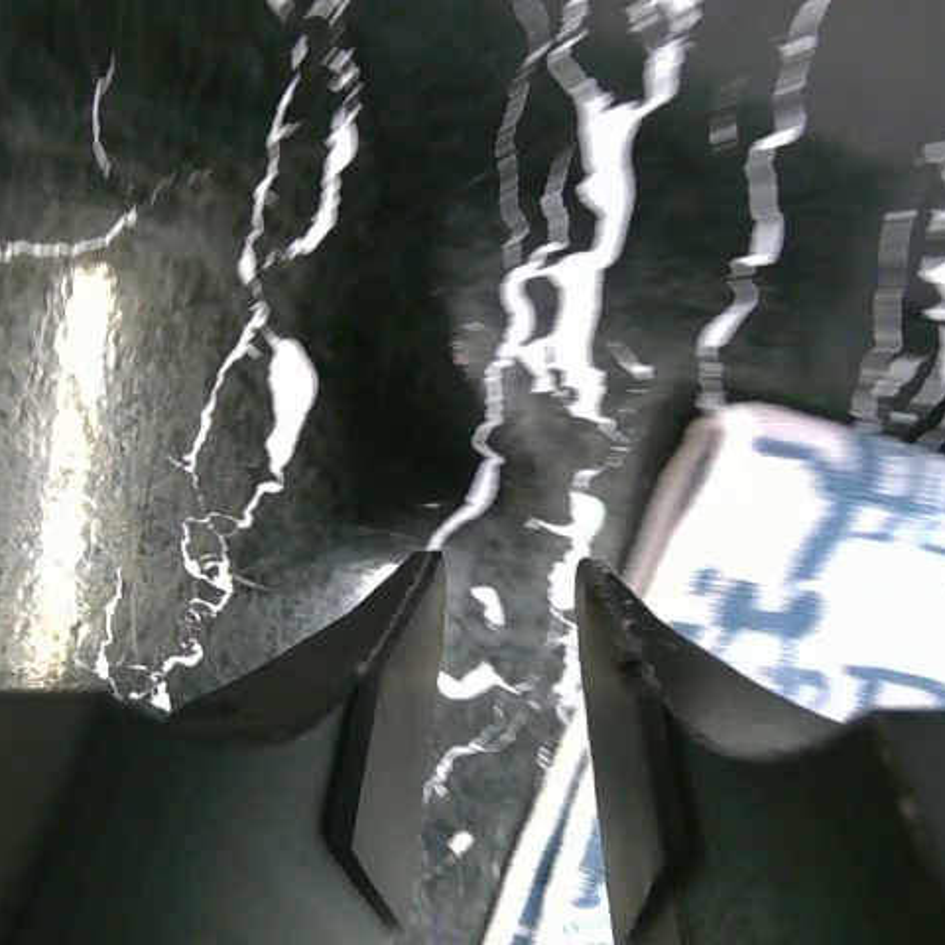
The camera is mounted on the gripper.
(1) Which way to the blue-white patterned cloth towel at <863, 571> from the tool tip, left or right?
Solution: right
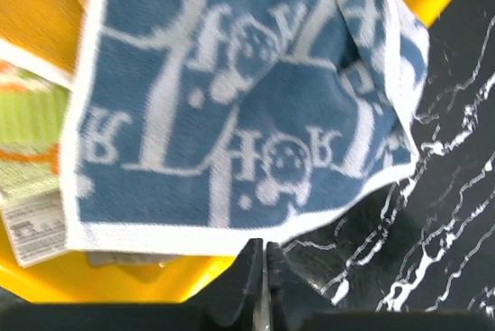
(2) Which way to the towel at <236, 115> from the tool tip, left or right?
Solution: left
